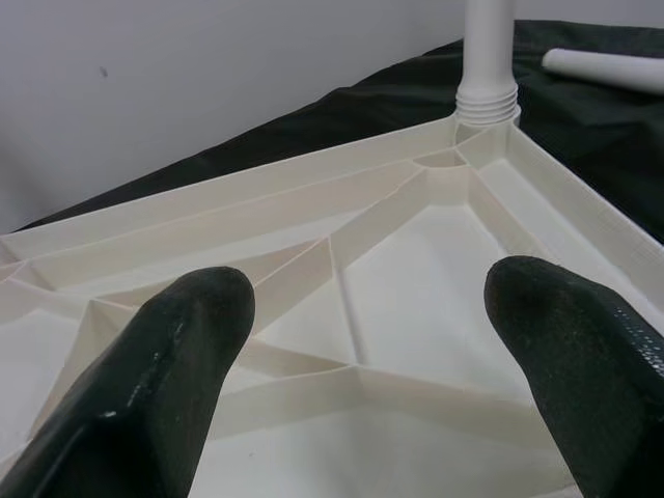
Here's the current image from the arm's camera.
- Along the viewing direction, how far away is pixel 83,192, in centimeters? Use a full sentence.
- In this image, the depth of pixel 83,192 is roughly 52 centimeters.
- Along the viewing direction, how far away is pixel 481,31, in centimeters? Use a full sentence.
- In this image, the depth of pixel 481,31 is roughly 32 centimeters.
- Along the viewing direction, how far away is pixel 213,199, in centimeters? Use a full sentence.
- In this image, the depth of pixel 213,199 is roughly 36 centimeters.
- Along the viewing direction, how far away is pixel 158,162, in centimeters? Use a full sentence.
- In this image, the depth of pixel 158,162 is roughly 54 centimeters.
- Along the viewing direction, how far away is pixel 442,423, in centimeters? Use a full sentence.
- In this image, the depth of pixel 442,423 is roughly 19 centimeters.
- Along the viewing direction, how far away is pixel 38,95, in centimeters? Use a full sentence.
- In this image, the depth of pixel 38,95 is roughly 46 centimeters.
